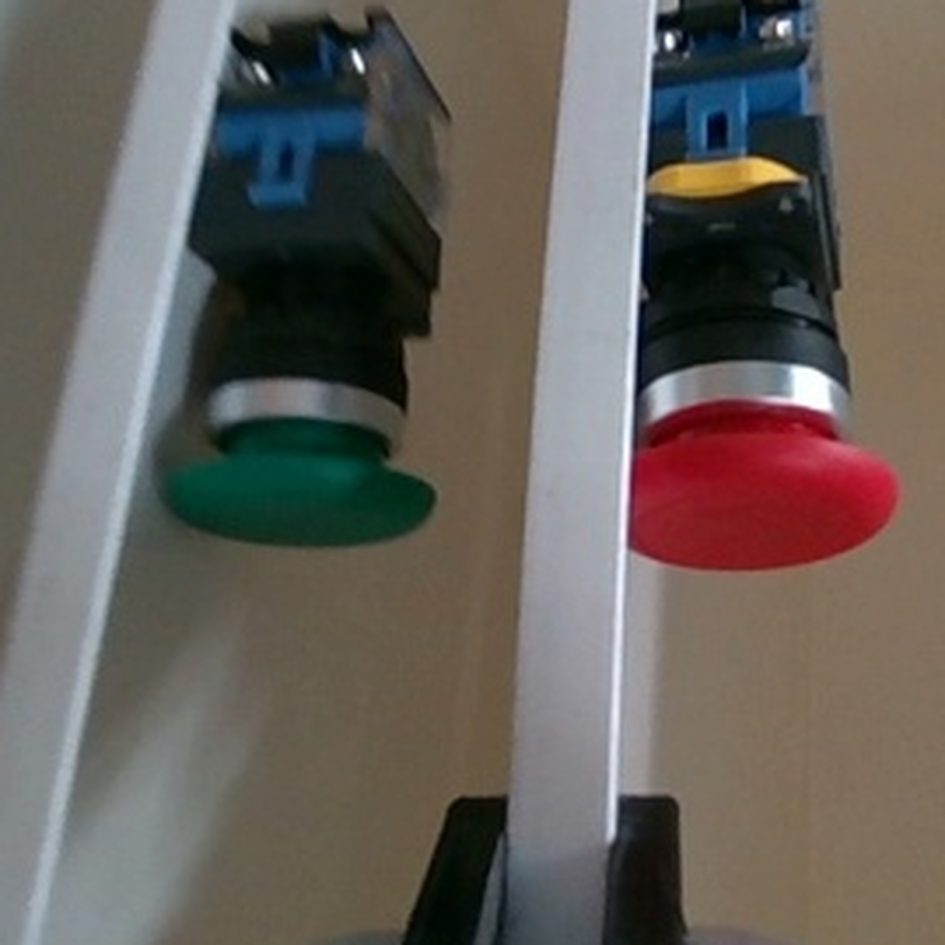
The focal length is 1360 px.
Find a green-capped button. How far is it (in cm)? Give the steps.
Position in the image: (306, 351)
Opposite edges: (297, 547), (316, 16)
Size in the image = √((316 − 297)² + (547 − 16)²) = 531 px
True size ≈ 8.1 cm
Depth = focal length × true size / size in the image = 1360 × 8.1 / 531 = 20.7 cm
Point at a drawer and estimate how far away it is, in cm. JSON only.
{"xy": [586, 491], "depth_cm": 15.8}
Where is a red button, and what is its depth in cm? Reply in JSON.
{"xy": [750, 386], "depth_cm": 16.8}
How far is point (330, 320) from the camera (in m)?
0.197
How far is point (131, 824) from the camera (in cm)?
18.1
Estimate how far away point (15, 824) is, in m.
0.162
